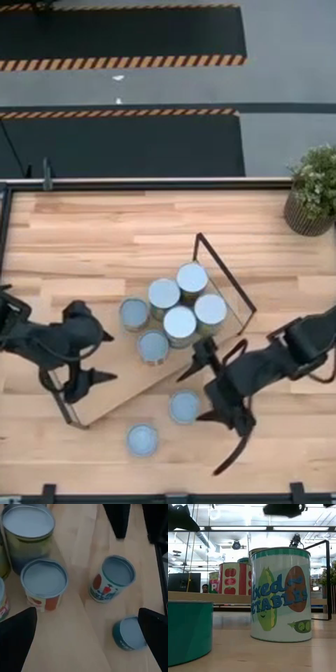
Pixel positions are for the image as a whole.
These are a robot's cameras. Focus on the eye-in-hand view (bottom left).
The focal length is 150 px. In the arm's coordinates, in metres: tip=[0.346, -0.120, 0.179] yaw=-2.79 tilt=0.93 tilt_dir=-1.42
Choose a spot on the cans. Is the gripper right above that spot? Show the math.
Cans: at (44, 580)
Spot straight below the gripper: (60, 648)
Error right in the picture ≈ -0.036 m
Error up in the picture ≈ 0.077 m
Picture right, in the arm's axes = (cos(yaw), sin(yaw)) = (cos(-2.79), sin(-2.79)) = (-0.939, -0.344)
Picture up, in the arm's axes = (-sin(yaw), cos(yaw)) = (0.344, -0.939)
Move = error right × picture right + error up × picture up = -0.036 × (-0.939, -0.344) + 0.077 × (0.344, -0.939) = (0.060, -0.060) m
New position = tip + move = (0.346, -0.120) + (0.060, -0.060) = (0.406, -0.180) m
Distance to move = √(0.060² + (-0.060)²) = 0.085 m
Lined up (within 0.02 m)? 0.085 ≥ 0.02, so no
